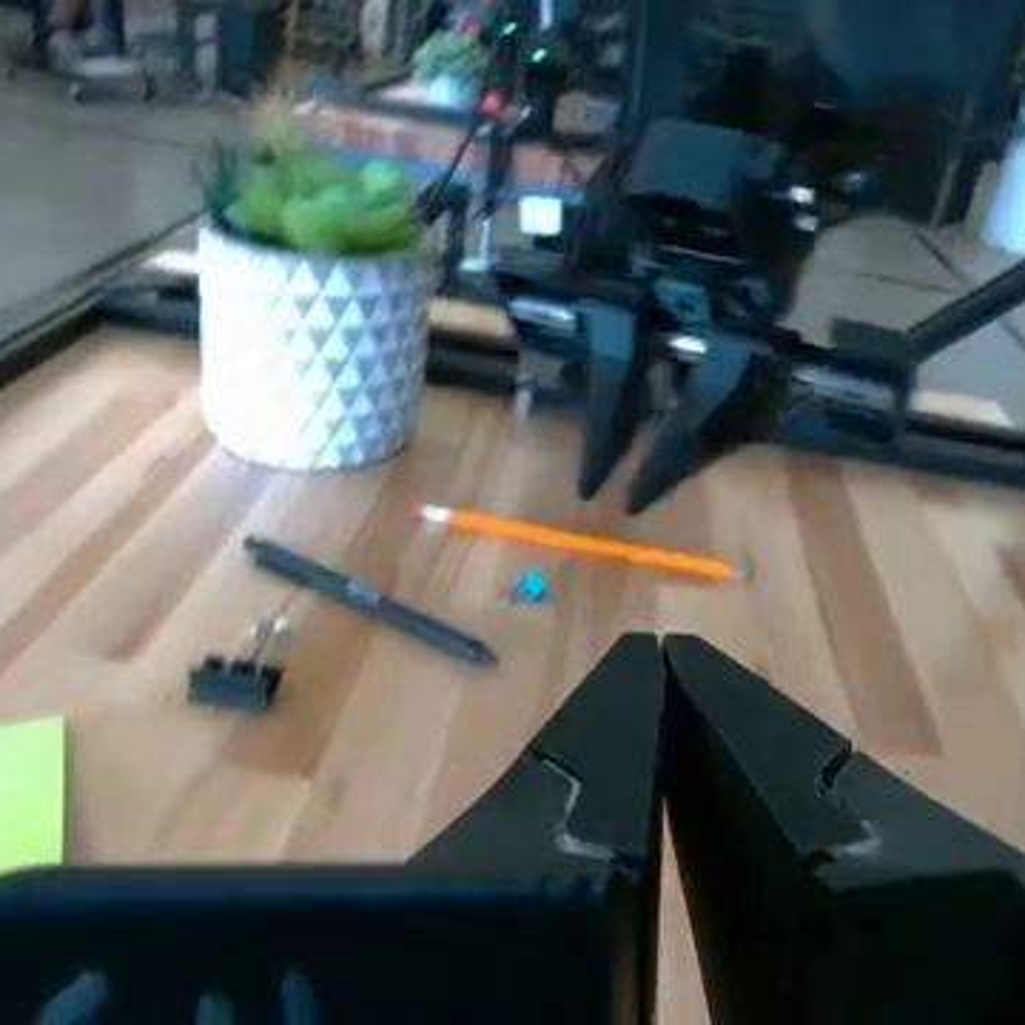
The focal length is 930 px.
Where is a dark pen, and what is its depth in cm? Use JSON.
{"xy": [274, 556], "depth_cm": 45.5}
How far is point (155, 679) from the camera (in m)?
0.378
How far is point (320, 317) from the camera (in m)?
0.493
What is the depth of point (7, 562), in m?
0.426
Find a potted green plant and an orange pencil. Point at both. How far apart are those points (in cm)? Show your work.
Potted green plant: at (317, 266), depth ≈ 47.9 cm
Orange pencil: at (468, 522), depth ≈ 52.1 cm
Difference in the image plane ≈ 15.2 cm
Depth difference = 52.1 − 47.9 = 4.2 cm
Straight-line distance = √(difference in the image plane² + depth difference²) = √(15.2² + 4.2²) = 15.8 cm
